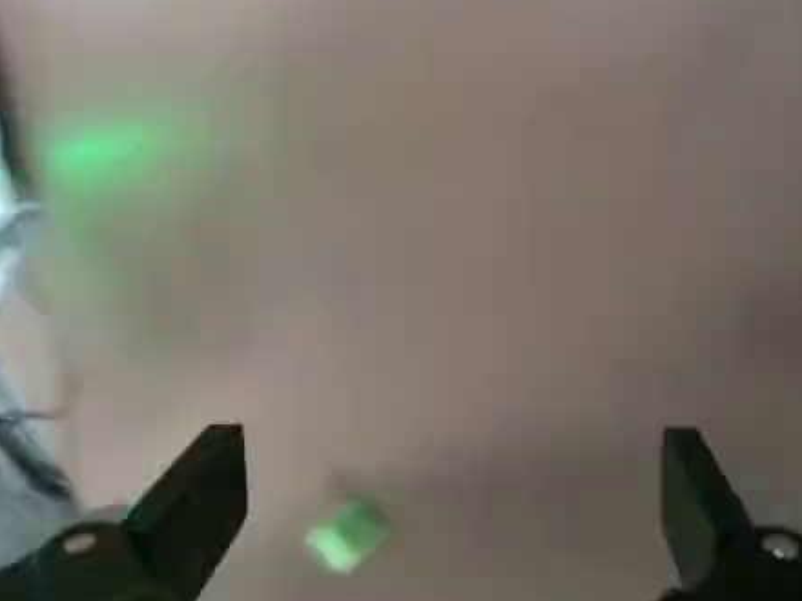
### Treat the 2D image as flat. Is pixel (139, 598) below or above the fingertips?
below

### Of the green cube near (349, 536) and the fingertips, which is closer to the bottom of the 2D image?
the green cube near (349, 536)

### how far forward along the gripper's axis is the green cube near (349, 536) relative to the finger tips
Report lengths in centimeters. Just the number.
15.6

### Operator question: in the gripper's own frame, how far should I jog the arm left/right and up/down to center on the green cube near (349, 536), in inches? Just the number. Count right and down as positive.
-2.5, 4.8

